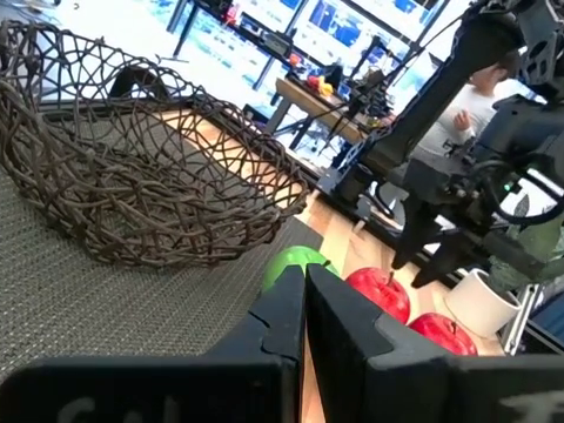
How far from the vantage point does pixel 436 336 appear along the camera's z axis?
0.409 meters

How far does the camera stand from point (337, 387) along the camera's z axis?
0.244 ft

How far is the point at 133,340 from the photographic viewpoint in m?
0.273

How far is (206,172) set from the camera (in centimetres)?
52.7

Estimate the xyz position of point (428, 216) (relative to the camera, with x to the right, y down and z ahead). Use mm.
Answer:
(162, 6, 428)

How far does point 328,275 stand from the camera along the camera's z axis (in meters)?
0.098

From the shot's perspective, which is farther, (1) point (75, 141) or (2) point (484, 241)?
(1) point (75, 141)

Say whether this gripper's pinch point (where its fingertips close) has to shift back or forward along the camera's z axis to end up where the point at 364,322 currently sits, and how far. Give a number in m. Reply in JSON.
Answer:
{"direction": "back", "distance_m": 0.039}

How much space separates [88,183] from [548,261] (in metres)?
0.652

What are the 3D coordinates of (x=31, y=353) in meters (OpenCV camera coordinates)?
(-0.154, 0.087, 0.225)

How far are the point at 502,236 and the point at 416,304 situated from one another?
29.0 centimetres

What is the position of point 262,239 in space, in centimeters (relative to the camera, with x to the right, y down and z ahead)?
(-1.7, 2.3, 32.2)

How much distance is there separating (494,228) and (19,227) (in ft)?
1.363

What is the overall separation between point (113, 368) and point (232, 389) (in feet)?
0.037

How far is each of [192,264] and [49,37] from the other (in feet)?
0.895

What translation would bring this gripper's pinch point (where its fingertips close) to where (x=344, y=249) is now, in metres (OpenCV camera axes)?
(0.096, 0.042, 0.517)

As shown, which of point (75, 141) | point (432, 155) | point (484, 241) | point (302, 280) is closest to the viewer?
point (302, 280)

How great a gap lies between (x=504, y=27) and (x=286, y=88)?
1.353m

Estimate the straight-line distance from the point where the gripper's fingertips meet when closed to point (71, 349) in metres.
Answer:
0.207

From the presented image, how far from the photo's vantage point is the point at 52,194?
0.255 metres

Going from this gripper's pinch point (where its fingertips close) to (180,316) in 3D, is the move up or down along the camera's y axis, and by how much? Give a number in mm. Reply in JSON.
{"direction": "down", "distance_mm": 68}

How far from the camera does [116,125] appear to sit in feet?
1.686

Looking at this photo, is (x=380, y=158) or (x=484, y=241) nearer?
(x=484, y=241)

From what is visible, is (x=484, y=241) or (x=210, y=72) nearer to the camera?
(x=484, y=241)

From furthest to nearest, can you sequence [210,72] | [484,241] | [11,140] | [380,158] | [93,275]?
[210,72]
[380,158]
[484,241]
[93,275]
[11,140]

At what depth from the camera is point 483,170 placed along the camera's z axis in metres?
0.365

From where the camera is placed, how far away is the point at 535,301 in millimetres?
684
